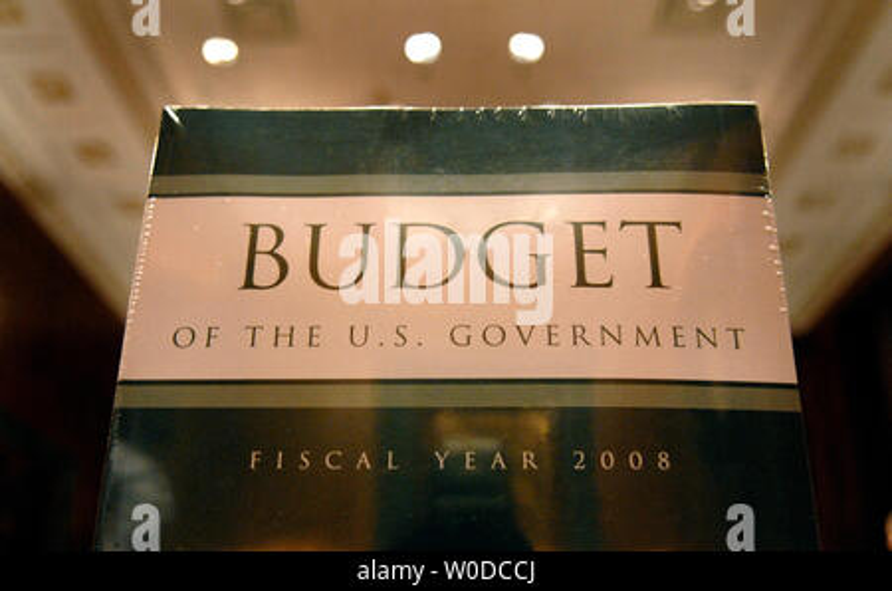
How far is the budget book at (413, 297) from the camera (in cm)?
29.4
